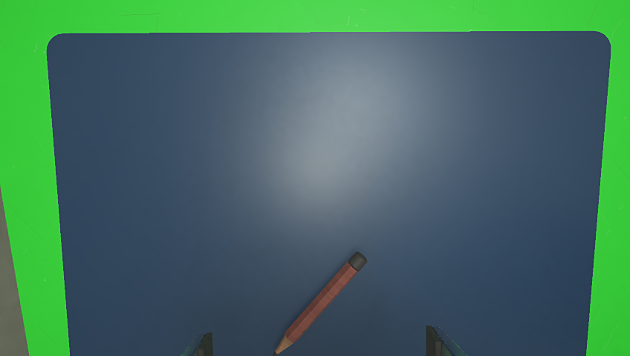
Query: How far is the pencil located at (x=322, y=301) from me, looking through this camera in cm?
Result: ~23.4 cm
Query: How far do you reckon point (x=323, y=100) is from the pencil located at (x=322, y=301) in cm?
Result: ~12.1 cm
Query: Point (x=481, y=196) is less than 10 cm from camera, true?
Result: No
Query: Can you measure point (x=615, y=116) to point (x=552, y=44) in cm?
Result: ~5.7 cm
